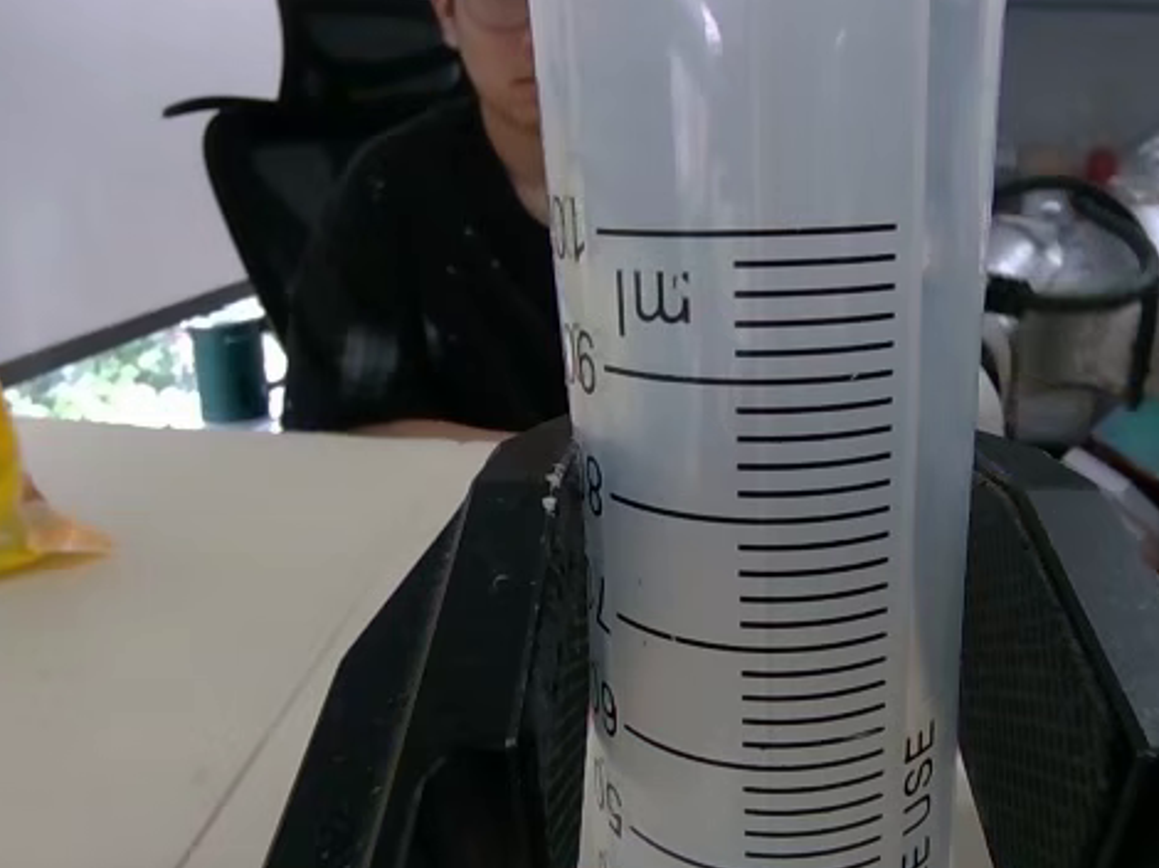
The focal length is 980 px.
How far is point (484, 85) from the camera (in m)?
0.834
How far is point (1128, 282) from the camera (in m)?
0.332
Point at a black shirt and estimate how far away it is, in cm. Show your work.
Location: (425, 311)
Edges: (426, 114), (426, 417)
Span in the image = 417 - 114 = 303 px
Actual span ≈ 28.5 cm
Depth = focal length × actual span / span in the image = 980 × 28.5 / 303 = 92.2 cm
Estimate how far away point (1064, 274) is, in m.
0.331
